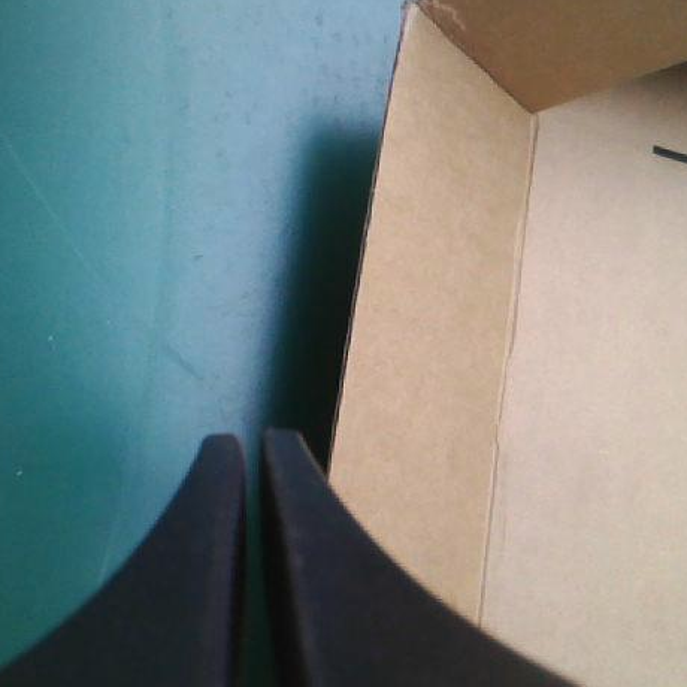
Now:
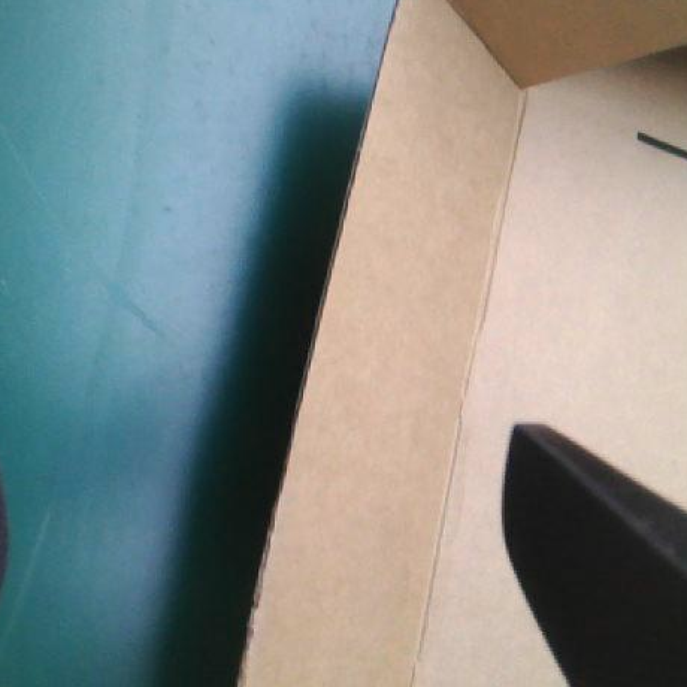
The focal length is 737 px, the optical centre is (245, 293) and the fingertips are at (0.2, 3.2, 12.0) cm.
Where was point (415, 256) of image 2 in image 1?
[438, 287]
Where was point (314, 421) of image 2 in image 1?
[348, 456]
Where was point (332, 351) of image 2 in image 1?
[361, 386]
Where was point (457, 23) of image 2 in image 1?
[461, 58]
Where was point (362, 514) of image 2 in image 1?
[403, 543]
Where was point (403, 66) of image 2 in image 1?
[410, 106]
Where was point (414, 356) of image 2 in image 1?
[444, 384]
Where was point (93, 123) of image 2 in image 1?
[122, 180]
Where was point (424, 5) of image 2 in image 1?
[426, 46]
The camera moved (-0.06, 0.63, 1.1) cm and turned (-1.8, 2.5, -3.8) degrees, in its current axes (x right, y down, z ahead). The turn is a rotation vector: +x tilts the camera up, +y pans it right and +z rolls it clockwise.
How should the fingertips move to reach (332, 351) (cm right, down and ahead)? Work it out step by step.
Same point in image 1: (361, 386)
Lens distortion: small
With the camera's turn undone = (361, 386) rotated by (1.8, -2.5, 3.8) degrees = (322, 368)
Disparity in y = 368 − 351 = 17 px
Pixels from centre = 368 − 293 = 75 px
Depth = (focal length × move down − pixels from centre × move ahead) / disparity = (737 × 0.63 − 75 × 1.1) / 17 = (464.31 − 82.5) / 17 = 381.81 / 17 = 22.5 cm
Right of the camera = (x − centre x) × depth / focal length = (332 − 245) × 22.5 / 737 = 2.7 cm
Down from the camera = (y − centre y) × depth / focal length = (351 − 293) × 22.5 / 737 = 1.8 cm
From the fingertips = (right, down, depth) − fingertips = (2.7, 1.8, 22.5) − (0.2, 3.2, 12.0) = (2.5, -1.4, 10.5) cm
Between the fingers? no
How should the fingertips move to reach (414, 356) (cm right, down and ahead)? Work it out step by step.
Same point in image 1: (444, 384)
Lens distortion: small
With the camera's turn undone = (444, 384) rotated by (1.8, -2.5, 3.8) degrees = (404, 371)
Disparity in y = 371 − 356 = 15 px
Pixels from centre = 371 − 293 = 78 px
Depth = (focal length × move down − pixels from centre × move ahead) / disparity = (737 × 0.63 − 78 × 1.1) / 15 = (464.31 − 85.8) / 15 = 378.51 / 15 = 25.2 cm
Right of the camera = (x − centre x) × depth / focal length = (414 − 245) × 25.2 / 737 = 5.8 cm
Down from the camera = (y − centre y) × depth / focal length = (356 − 293) × 25.2 / 737 = 2.2 cm
From the fingertips = (right, down, depth) − fingertips = (5.8, 2.2, 25.2) − (0.2, 3.2, 12.0) = (5.6, -1.0, 13.2) cm
Between the fingers? no
